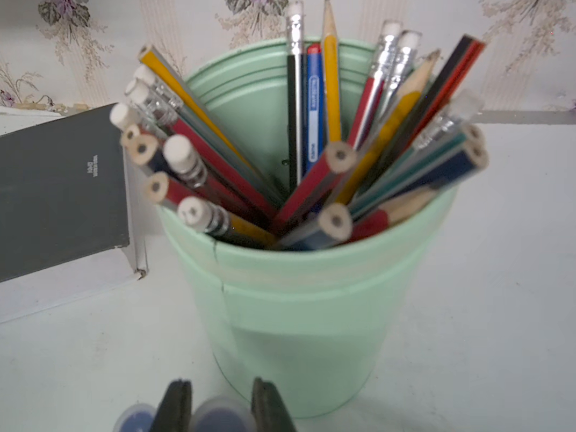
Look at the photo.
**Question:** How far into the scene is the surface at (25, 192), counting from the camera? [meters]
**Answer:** Looks like 0.250 m.

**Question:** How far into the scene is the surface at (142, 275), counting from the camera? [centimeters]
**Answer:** Estimated at 25.5 cm.

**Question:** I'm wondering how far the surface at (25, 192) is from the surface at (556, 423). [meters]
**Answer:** 0.358 m or so.

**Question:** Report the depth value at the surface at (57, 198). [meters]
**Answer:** 0.246 m from the camera.

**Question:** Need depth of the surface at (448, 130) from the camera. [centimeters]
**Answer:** Around 11.4 cm.

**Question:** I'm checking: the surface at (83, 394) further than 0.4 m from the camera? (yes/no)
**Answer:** No.

